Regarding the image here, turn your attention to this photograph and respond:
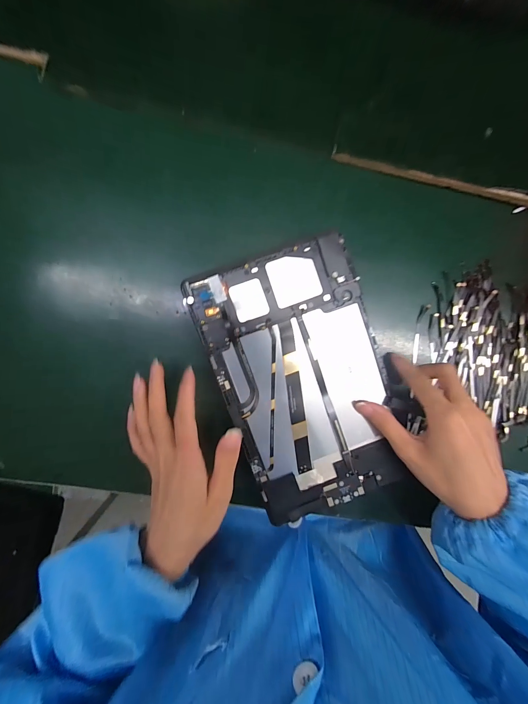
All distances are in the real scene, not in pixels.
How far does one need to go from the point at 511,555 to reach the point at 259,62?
458mm

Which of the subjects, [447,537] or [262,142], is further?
[262,142]

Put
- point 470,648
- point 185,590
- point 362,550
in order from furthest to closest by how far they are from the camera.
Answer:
point 362,550, point 470,648, point 185,590

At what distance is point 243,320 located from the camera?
0.848 feet

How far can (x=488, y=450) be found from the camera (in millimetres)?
231

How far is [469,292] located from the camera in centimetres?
29.8

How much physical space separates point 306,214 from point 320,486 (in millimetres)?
278

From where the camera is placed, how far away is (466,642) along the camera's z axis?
0.27 meters

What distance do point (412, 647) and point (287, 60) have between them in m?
0.53

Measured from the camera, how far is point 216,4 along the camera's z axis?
0.837 ft

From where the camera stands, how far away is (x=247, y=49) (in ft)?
0.87

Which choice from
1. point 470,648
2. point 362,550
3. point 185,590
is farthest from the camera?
point 362,550

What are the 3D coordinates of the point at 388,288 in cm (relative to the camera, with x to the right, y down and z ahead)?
(12.9, -6.6, 29.6)

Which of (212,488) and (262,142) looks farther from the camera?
(262,142)

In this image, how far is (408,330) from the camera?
298mm

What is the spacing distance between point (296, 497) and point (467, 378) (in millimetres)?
216

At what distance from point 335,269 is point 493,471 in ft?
0.69

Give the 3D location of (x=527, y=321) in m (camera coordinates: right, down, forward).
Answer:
(0.280, -0.032, 0.304)

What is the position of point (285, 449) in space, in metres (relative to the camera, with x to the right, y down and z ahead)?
(0.021, 0.092, 0.271)

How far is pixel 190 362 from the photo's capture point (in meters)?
0.28

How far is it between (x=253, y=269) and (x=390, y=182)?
166 millimetres

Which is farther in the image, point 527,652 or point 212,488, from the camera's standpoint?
point 527,652

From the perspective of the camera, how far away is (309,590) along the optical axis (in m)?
0.26
